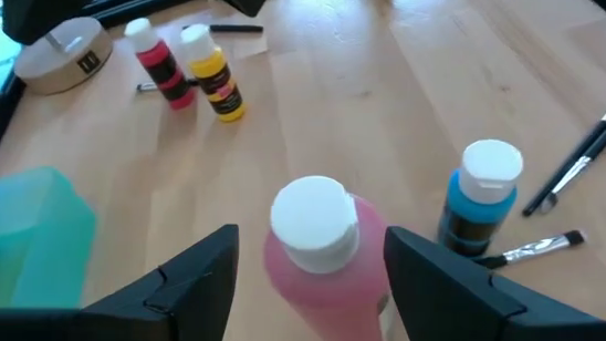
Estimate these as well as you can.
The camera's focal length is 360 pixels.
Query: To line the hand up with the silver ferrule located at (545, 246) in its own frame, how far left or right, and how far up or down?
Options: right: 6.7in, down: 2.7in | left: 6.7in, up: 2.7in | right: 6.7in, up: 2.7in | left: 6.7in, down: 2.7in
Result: right: 6.7in, down: 2.7in
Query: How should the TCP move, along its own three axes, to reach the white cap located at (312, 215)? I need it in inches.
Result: Right: 0.0in, up: 0.2in, forward: 0.4in
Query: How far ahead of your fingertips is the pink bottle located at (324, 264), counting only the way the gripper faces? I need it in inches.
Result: 0.3in
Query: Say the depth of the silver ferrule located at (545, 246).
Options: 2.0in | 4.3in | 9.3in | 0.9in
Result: 9.3in
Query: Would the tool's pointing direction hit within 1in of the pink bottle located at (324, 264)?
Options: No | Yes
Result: Yes
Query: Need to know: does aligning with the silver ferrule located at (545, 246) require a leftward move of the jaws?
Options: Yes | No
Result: No
